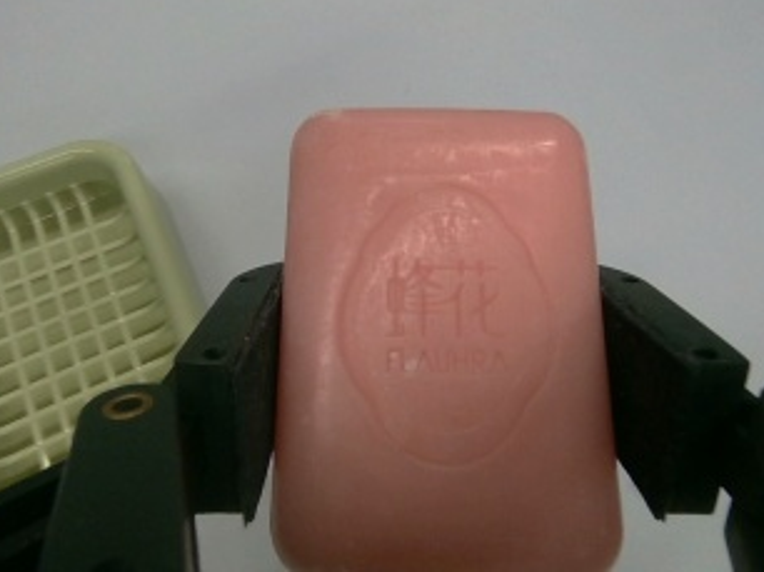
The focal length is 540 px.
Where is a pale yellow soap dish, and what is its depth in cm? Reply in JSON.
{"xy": [46, 308], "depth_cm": 18.6}
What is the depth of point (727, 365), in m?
0.067
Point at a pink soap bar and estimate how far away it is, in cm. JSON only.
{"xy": [445, 465], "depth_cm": 7.6}
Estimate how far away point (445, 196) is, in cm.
8.4
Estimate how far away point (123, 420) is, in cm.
6.3
